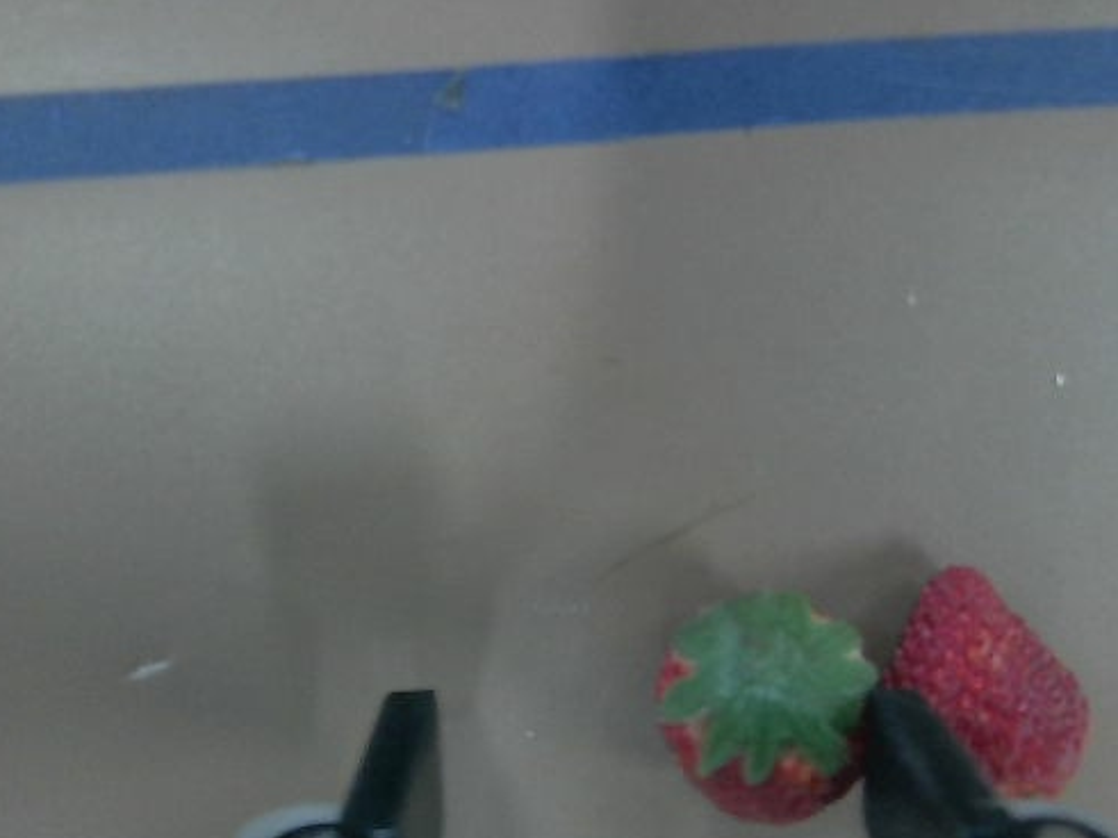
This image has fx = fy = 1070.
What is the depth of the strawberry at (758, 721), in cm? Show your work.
Actual span ~ 3.1 cm
Edge pixels: (741, 815), (783, 594)
Apparent span = sqrt((783 - 741)**2 + (815 - 594)**2) = 225 px
Distance = focal length * actual span / apparent span = 1070 * 3.1 / 225 = 14.7 cm
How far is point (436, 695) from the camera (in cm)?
15.3
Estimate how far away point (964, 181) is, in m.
0.146
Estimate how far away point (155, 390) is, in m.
0.139
